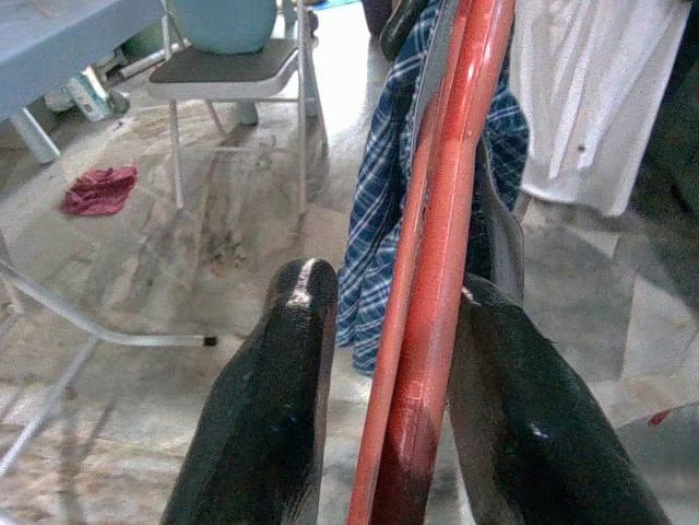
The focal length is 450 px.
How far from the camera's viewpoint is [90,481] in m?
0.840

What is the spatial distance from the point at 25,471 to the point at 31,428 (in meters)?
0.081

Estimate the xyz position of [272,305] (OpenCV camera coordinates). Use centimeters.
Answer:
(-1.4, 0.8, 7.8)

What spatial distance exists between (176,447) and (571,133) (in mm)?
1119

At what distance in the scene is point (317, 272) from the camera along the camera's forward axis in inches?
3.49

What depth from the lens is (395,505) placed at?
69 mm

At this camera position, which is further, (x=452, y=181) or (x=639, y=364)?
(x=639, y=364)

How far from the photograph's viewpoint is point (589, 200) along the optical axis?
1170 mm

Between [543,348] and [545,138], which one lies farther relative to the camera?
[545,138]

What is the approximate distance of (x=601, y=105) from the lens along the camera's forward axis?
0.979m

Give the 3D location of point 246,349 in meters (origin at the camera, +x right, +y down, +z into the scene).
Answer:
(-0.017, 0.013, 0.069)

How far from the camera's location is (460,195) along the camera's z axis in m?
0.086

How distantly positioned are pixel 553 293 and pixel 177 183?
3.639ft

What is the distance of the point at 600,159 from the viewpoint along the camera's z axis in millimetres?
1085

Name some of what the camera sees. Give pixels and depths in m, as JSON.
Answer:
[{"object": "red bar", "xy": [437, 273], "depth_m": 0.080}]

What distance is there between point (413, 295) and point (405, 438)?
24 mm

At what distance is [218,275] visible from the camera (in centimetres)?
116.9

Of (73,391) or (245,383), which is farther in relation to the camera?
(73,391)
